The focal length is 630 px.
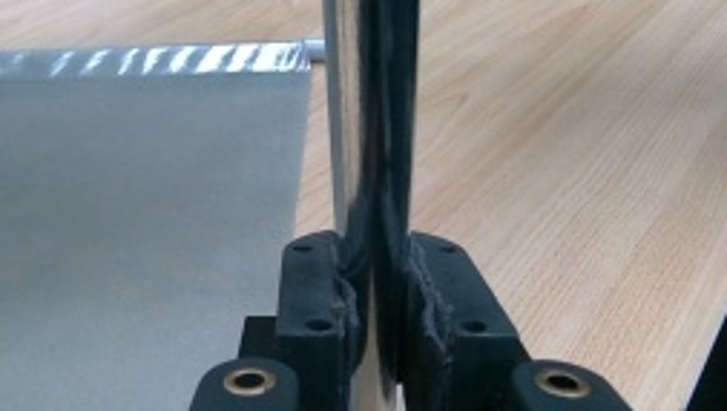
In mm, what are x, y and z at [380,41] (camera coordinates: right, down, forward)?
(2, -19, 76)

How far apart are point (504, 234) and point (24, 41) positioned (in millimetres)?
316

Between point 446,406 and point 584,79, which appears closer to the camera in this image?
point 446,406

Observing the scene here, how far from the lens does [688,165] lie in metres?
0.268

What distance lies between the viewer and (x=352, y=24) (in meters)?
0.076

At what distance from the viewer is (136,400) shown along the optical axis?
0.552 feet

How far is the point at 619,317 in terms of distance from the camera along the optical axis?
0.653 ft

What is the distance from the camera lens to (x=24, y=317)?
19.2cm

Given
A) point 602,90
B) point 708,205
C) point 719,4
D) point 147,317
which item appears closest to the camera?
point 147,317

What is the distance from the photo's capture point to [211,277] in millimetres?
210

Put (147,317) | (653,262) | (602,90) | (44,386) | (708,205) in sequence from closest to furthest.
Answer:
(44,386) → (147,317) → (653,262) → (708,205) → (602,90)

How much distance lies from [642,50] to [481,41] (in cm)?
8.5

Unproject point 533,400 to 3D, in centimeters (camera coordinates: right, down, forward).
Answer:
(1.9, 2.2, 6.9)

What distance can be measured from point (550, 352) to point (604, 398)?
4.81 inches

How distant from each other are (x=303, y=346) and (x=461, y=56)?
0.978 ft

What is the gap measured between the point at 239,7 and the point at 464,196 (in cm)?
24.0

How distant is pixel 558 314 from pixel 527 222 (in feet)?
0.153

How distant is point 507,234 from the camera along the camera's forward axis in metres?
0.231

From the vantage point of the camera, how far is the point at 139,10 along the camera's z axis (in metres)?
0.412

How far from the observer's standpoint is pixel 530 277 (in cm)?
21.3

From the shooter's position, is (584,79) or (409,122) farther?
(584,79)

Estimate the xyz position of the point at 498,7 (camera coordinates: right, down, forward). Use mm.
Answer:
(84, -124, 412)

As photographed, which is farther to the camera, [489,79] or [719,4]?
[719,4]
